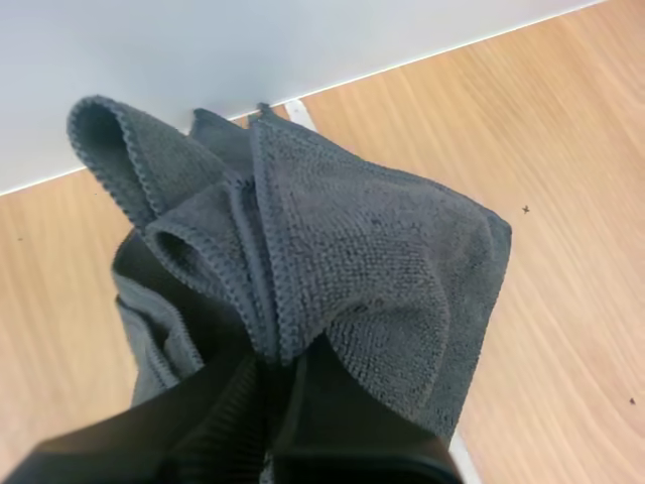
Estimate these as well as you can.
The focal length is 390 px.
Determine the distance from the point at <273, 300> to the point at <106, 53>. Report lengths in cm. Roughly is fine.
~12 centimetres
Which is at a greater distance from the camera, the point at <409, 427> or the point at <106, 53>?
the point at <106, 53>
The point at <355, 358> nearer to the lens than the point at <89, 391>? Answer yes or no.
yes
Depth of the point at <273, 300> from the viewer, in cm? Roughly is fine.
~11 centimetres
